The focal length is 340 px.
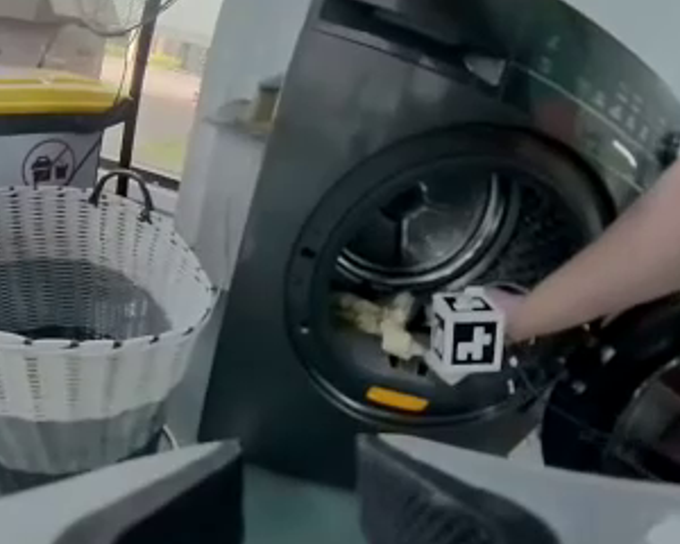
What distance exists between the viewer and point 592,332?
1.693 ft

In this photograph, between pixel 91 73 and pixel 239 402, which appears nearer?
pixel 239 402

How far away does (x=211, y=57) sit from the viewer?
0.91 metres

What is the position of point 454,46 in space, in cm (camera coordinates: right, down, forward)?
(12.1, -22.5, 31.0)

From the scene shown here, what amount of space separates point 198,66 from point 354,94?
117.6cm

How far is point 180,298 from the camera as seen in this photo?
18.19 inches

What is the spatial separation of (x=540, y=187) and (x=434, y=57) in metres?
0.19

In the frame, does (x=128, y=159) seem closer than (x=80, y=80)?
No

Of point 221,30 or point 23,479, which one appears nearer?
point 23,479

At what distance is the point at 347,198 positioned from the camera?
1.253ft

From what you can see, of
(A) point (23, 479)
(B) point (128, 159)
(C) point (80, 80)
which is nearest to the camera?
(A) point (23, 479)

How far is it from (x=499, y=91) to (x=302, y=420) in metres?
0.53

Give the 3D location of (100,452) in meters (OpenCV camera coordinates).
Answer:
(-0.295, 0.232, 0.340)

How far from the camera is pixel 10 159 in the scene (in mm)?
433

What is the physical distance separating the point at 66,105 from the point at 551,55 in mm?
756

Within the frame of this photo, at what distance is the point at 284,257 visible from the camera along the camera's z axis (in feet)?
1.37

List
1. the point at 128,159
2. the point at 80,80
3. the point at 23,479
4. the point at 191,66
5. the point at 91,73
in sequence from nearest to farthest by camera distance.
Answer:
the point at 23,479
the point at 80,80
the point at 128,159
the point at 91,73
the point at 191,66

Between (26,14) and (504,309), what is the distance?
137.0 centimetres

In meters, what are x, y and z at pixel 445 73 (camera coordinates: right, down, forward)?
(0.110, -0.198, 0.319)

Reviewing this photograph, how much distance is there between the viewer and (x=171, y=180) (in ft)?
4.37

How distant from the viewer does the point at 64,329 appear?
54.2 centimetres

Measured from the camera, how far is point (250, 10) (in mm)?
846

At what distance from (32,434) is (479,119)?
0.59m
